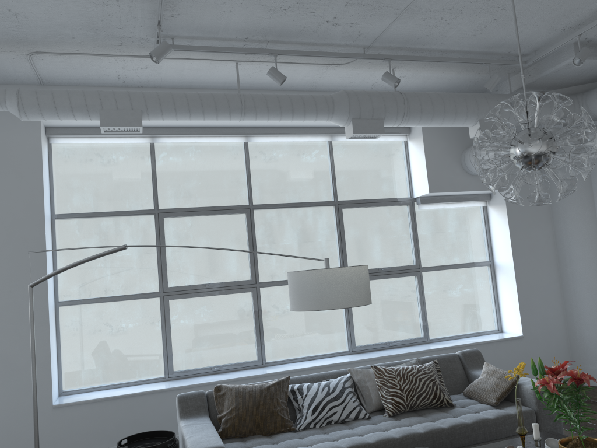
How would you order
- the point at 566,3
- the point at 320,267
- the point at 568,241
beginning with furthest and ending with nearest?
the point at 320,267
the point at 568,241
the point at 566,3

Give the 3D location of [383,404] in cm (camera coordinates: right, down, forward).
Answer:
(60, 128, 368)

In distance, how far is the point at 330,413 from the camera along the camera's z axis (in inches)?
141

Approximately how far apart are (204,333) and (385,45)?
1705cm

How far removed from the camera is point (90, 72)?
419 cm

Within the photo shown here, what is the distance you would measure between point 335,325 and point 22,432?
2007cm

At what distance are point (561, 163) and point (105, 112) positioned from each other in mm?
3073

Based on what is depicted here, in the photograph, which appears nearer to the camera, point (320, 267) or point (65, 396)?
point (65, 396)

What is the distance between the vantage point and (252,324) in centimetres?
2126

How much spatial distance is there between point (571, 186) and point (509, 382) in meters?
1.90

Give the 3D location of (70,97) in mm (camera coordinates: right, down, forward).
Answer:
(-1658, -921, 3755)

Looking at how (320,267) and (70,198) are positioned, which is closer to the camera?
(70,198)

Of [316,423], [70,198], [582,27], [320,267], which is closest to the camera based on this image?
[316,423]

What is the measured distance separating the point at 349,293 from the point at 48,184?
324cm

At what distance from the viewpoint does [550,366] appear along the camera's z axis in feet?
18.2

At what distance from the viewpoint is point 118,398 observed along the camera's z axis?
13.9 feet

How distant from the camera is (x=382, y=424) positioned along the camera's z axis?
3.46 meters

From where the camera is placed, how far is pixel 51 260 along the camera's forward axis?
4434 mm

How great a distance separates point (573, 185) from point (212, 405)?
2.71 m

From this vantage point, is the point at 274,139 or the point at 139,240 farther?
the point at 139,240

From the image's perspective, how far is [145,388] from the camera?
4.42 metres

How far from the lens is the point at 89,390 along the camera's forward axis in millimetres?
4501

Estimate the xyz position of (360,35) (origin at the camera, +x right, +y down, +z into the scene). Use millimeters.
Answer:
(476, -1447, 3967)
